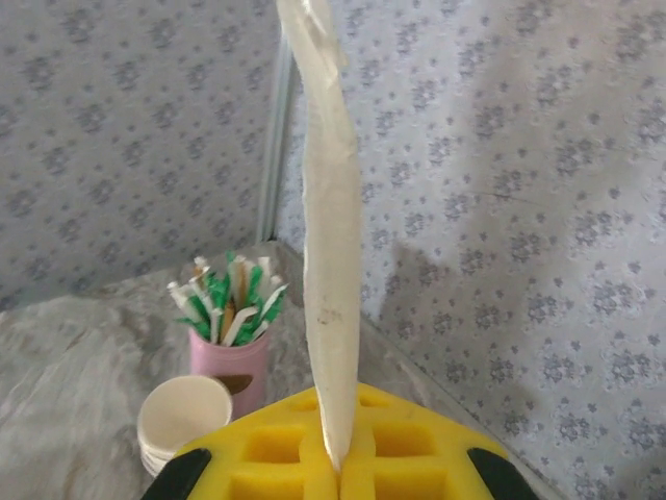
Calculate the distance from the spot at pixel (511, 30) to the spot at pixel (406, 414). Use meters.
0.555 m
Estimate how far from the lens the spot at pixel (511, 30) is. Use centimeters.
49.4 cm
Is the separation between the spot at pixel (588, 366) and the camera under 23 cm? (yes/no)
No
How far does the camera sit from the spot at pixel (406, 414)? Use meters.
0.074 m
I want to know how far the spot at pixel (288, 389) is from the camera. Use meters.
0.637 m
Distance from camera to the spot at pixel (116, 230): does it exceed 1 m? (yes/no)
No
